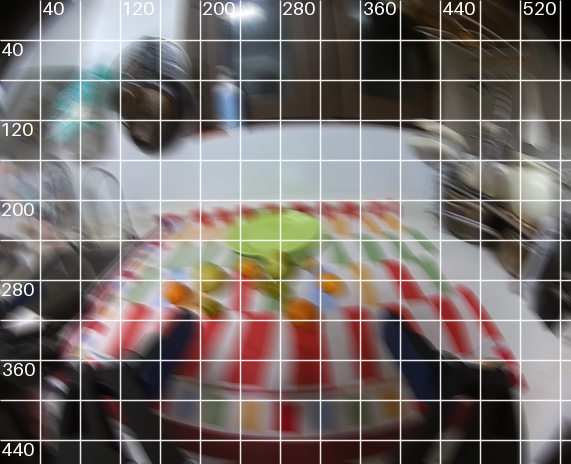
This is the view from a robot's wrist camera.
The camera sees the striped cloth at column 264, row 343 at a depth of 26.0cm.
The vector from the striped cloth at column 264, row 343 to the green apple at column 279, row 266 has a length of 12.7cm.
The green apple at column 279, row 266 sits 34.7cm from the camera.
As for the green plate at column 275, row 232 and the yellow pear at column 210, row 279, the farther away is the green plate.
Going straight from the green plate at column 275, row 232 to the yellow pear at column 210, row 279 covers 22.5cm.
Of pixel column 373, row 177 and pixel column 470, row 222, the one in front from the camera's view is pixel column 470, row 222.
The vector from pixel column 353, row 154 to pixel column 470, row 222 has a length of 34.5cm.
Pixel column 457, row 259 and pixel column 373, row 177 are 31.0cm apart.
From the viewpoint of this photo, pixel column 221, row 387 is 20.3cm away.
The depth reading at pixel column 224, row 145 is 51.5cm.
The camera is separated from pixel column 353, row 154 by 52.4cm.
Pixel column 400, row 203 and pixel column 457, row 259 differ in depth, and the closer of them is pixel column 457, row 259.
